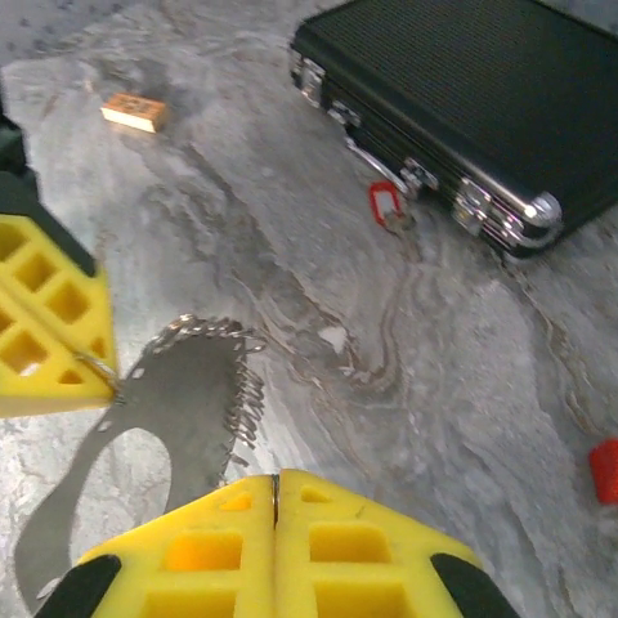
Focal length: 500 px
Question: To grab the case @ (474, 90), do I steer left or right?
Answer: That's right.

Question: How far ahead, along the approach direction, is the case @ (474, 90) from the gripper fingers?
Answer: Roughly 35.3 cm.

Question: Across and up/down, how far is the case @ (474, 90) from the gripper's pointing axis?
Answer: Go 15.9 cm right and 6.0 cm up.

